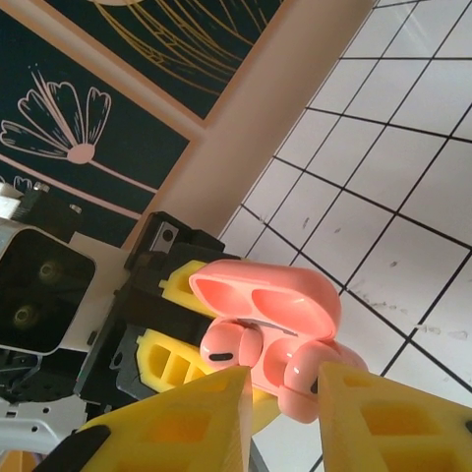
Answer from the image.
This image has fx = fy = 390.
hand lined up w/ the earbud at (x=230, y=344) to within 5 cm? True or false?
true
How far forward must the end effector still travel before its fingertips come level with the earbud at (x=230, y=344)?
about 3 cm
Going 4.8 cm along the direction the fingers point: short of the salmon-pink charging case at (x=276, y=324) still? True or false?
false
